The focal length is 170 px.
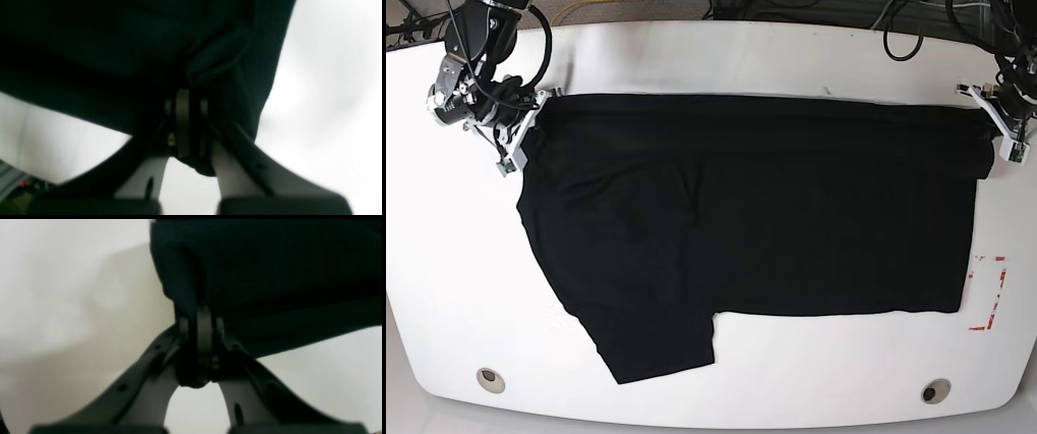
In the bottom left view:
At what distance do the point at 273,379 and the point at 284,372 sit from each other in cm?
13.5

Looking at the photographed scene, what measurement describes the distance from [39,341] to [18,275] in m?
0.078

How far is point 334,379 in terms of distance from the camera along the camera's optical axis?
16.9 cm

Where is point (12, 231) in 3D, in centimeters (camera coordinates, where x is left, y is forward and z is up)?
(20.0, 20.2, 10.7)

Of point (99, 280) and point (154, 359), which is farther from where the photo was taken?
point (99, 280)

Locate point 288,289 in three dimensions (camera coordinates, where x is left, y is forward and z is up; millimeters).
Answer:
(-97, 169, 37)

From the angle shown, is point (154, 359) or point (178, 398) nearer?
point (154, 359)

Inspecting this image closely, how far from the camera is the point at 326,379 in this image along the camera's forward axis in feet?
0.559

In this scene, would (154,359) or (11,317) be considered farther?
(11,317)

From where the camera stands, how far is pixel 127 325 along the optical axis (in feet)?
0.623

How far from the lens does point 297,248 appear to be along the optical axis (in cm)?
16.8

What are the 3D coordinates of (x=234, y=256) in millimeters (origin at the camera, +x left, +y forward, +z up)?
(-43, 168, 68)

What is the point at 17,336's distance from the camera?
20.6 centimetres

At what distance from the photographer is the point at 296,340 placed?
16.9 cm

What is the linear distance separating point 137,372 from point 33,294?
0.688ft

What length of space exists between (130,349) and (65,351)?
3.02 inches

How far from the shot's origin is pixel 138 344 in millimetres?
189

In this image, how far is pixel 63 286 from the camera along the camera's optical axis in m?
0.197

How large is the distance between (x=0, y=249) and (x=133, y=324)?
17.7cm

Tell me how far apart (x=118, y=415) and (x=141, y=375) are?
0.058 ft

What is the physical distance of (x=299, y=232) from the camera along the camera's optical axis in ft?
0.556
